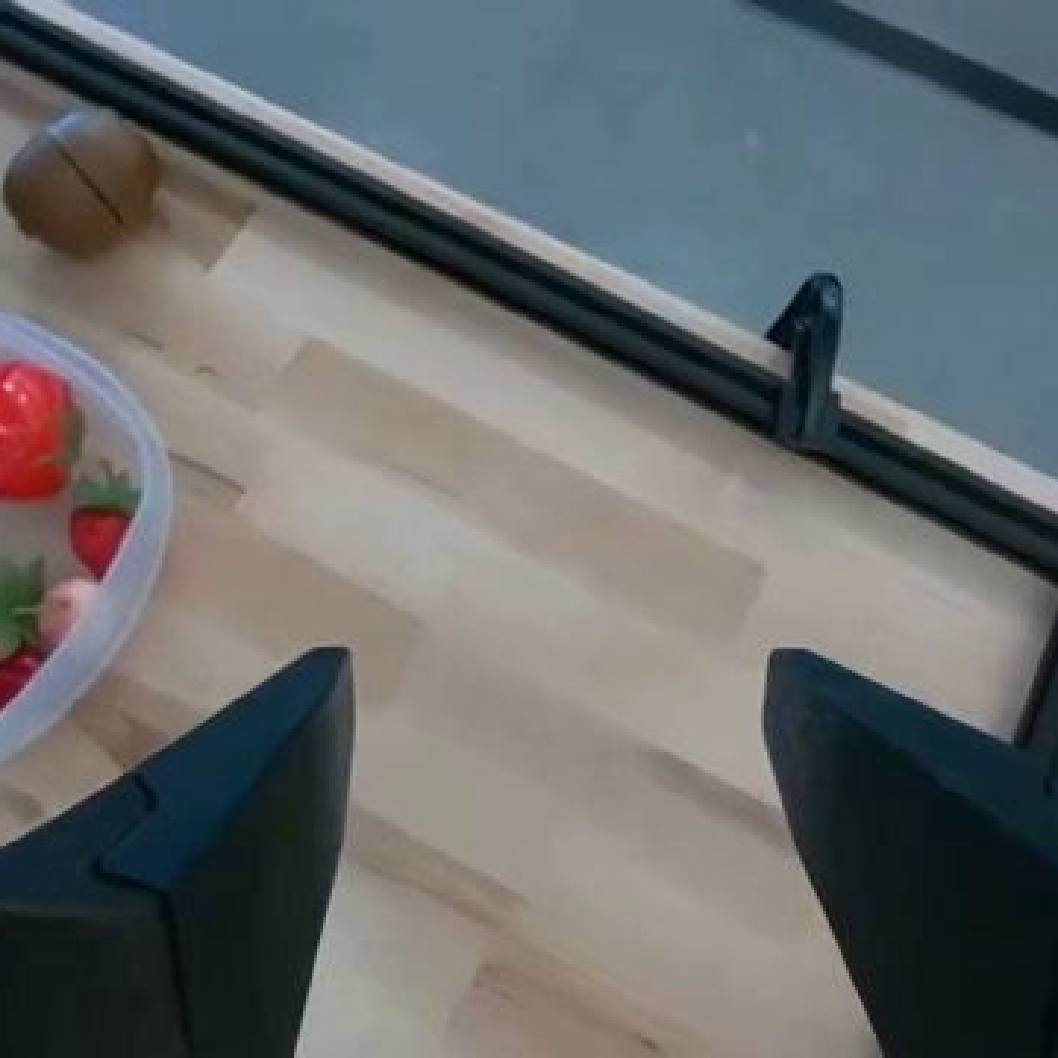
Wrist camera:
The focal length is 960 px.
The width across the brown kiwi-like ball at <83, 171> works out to 6.4cm.
